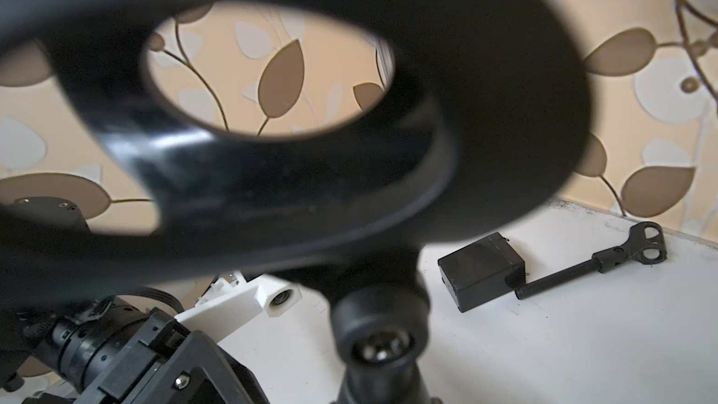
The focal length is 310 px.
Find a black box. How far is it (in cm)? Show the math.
Location: (483, 270)
Endpoints: (447, 288), (518, 254)
Size in pixels = √((518 − 447)² + (288 − 254)²) = 79 px
Actual size ≈ 10.4 cm
Distance = focal length × actual size ÷ size in pixels = 310 × 10.4 ÷ 79 = 40.8 cm
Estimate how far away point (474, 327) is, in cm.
41.7
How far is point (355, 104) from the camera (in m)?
0.738
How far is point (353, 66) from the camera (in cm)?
70.3
